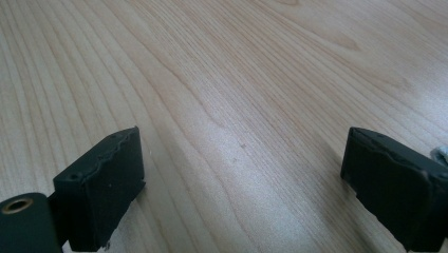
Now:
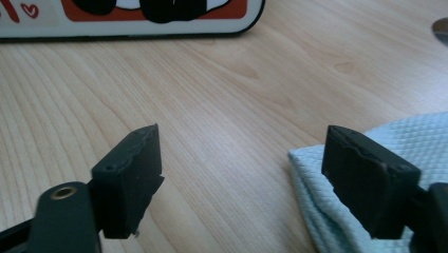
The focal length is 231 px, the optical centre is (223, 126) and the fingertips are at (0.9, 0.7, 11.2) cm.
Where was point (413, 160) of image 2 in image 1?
out of view
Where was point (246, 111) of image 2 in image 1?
[350, 89]
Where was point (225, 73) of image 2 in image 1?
[316, 40]
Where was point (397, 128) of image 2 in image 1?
out of view
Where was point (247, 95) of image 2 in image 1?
[348, 70]
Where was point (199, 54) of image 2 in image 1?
[280, 15]
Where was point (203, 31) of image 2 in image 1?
out of view
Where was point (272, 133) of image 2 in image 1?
[386, 120]
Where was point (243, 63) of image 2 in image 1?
[338, 31]
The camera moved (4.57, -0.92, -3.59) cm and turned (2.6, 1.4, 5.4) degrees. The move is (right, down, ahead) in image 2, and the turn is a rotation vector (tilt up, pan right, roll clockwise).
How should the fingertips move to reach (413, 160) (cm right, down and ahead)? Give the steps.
In image 1: out of view, so can't triangulate
Depth by eye: about 11.6 cm
Right of the camera: about 9.7 cm
Down from the camera: about 1.7 cm
Offset = (right, down, depth) - fingertips = (9.7, 1.7, 11.6) - (0.9, 0.7, 11.2) = (8.8, 1.0, 0.4) cm
Between the fingers? no
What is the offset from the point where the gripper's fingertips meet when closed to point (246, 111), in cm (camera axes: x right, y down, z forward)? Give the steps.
In image 1: (350, 89)
Lens distortion: small
Without the rotation = (350, 89) rotated by (-2.6, -1.4, -5.4) degrees = (338, 89)
Disparity in x = 338 - 246 = 92 px
Pixels from centre = 338 - 223 = 115 px
Depth = (focal length * move right - pixels from centre * move ahead) / disparity = (231 * 4.57 - 115 * (-3.59)) / 92 = (1055.67 - (-412.85)) / 92 = 1468.52 / 92 = 16.0 cm
Right of the camera = (x - centre x) * depth / focal length = (246 - 223) * 16.0 / 231 = 1.6 cm
Down from the camera = (y - centre y) * depth / focal length = (111 - 126) * 16.0 / 231 = -1.0 cm
Offset = (right, down, depth) - fingertips = (1.6, -1.0, 16.0) - (0.9, 0.7, 11.2) = (0.7, -1.7, 4.8) cm
Between the fingers? no
